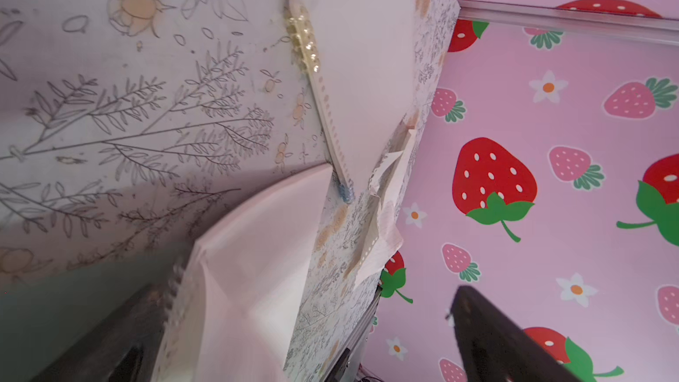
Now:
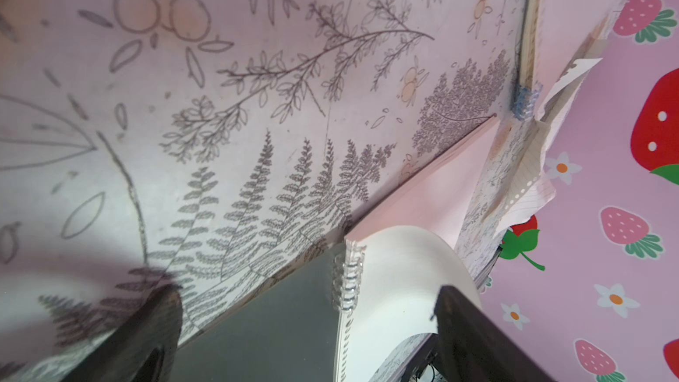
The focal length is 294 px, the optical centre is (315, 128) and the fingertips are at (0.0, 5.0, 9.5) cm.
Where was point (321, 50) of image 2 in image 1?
[132, 234]
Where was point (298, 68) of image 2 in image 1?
[112, 251]
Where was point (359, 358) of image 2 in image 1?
out of view
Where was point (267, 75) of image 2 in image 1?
[84, 265]
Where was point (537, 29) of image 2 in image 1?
[337, 151]
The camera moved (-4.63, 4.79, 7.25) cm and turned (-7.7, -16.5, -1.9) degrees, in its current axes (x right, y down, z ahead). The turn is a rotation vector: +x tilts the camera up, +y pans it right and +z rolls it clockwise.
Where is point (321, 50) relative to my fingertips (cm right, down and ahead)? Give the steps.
Same point in image 1: (132, 234)
Lens distortion: small, but non-square pixels can throw off triangulation
Estimated depth ~ 9.3 cm
Right of the camera ~ 0.2 cm
Down from the camera ~ -2.3 cm
Offset = (right, down, depth) - fingertips = (0.2, -2.3, 9.3) - (0.0, 5.0, 9.5) = (0.2, -7.3, -0.2) cm
Between the fingers? no
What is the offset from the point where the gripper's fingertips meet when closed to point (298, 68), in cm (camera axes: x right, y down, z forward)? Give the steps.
Same point in image 1: (112, 251)
Lens distortion: small, but non-square pixels can throw off triangulation
Estimated depth ~ 9.0 cm
Right of the camera = (x - centre x) * depth / focal length = (298 - 315) * 9.0 / 294 = -0.5 cm
Down from the camera = (y - centre y) * depth / focal length = (68 - 128) * 9.0 / 294 = -1.8 cm
Offset = (right, down, depth) - fingertips = (-0.5, -1.8, 9.0) - (0.0, 5.0, 9.5) = (-0.5, -6.8, -0.5) cm
Between the fingers? no
